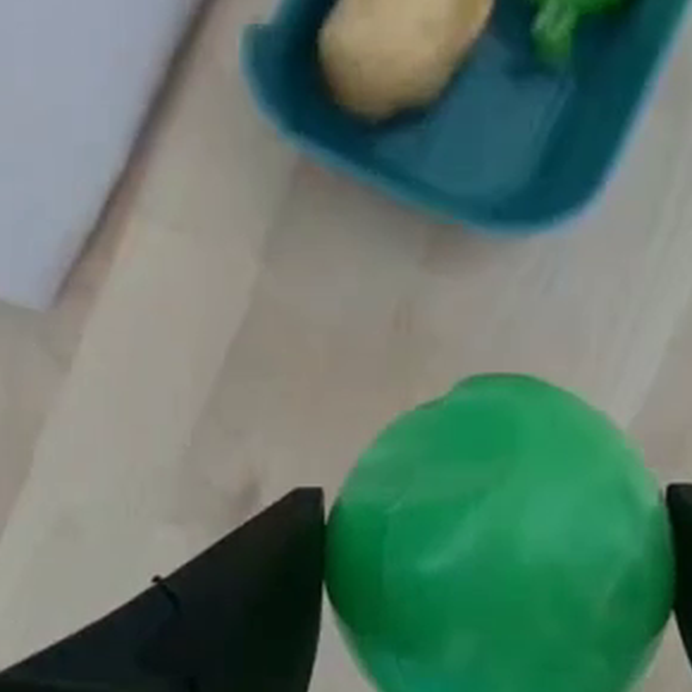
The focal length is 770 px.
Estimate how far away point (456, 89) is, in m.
0.249
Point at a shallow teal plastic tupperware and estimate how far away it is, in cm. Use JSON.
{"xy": [497, 158], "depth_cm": 25.2}
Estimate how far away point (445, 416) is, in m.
0.091
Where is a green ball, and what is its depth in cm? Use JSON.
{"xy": [497, 540], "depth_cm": 7.9}
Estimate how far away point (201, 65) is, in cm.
24.4
